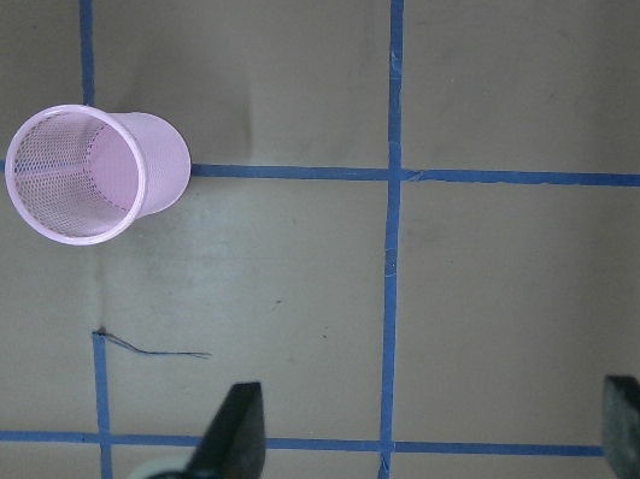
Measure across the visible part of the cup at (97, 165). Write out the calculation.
Real size ≈ 8.7 cm
Edges: (87, 244), (105, 112)
Size in the image = sqrt((105 - 87)^2 + (244 - 112)^2) = 133 px
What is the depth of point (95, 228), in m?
0.38
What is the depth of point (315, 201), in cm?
45.9
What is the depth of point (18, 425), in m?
0.49
